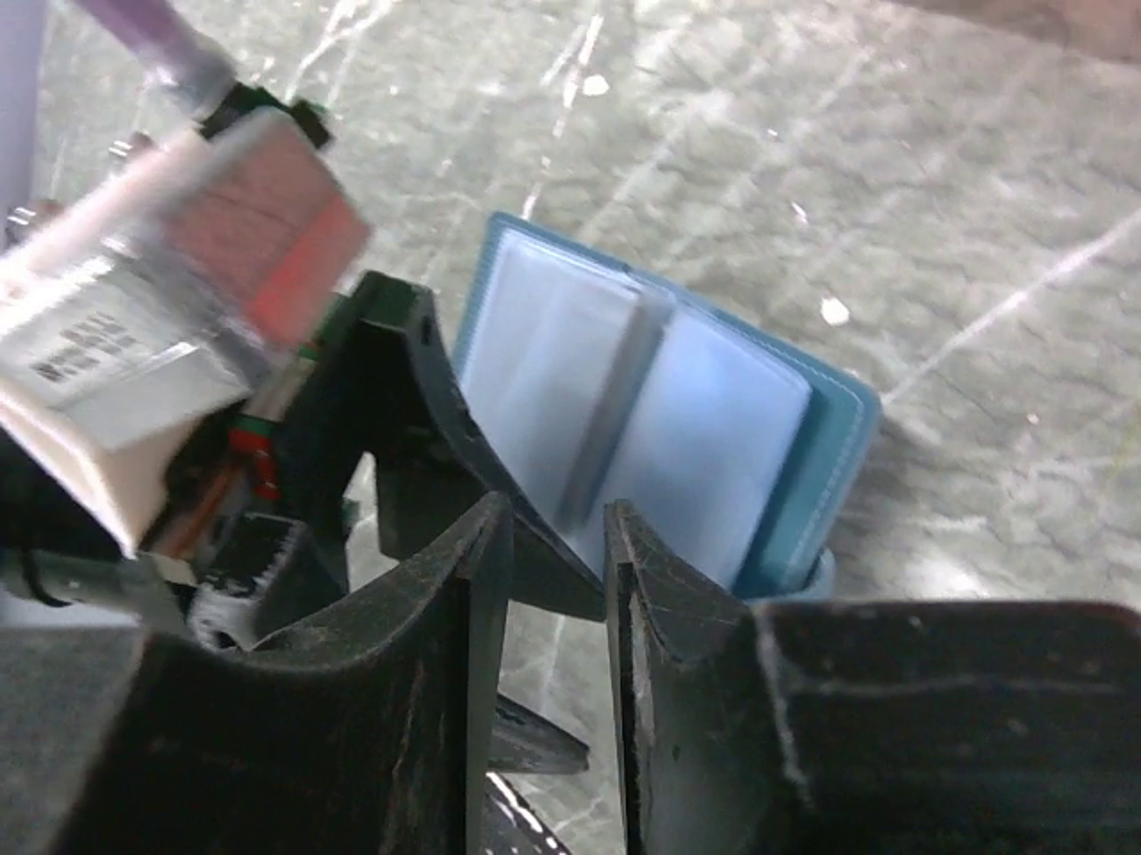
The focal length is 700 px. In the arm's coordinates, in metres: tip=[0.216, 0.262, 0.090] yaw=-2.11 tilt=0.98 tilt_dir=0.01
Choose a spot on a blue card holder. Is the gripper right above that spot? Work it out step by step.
Blue card holder: pixel (612, 387)
Spot straight below the gripper: (738, 457)
Offset right in the picture ≈ -0.033 m
Offset up in the picture ≈ 0.021 m
Picture right, in the arm's axes = (cos(yaw), sin(yaw)) = (cos(-2.11), sin(-2.11)) = (-0.513, -0.858)
Picture up, in the arm's axes = (-sin(yaw), cos(yaw)) = (0.858, -0.513)
Move = offset right × picture right + offset up × picture up = -0.033 × (-0.513, -0.858) + 0.021 × (0.858, -0.513) = (0.035, 0.018) m
Goal = tip + move = (0.216, 0.262) + (0.035, 0.018) = (0.251, 0.280) m
Length of the move = √(0.035² + 0.018²) = 0.039 m
Lined up (within 0.02 m)? 0.039 ≥ 0.02, so no
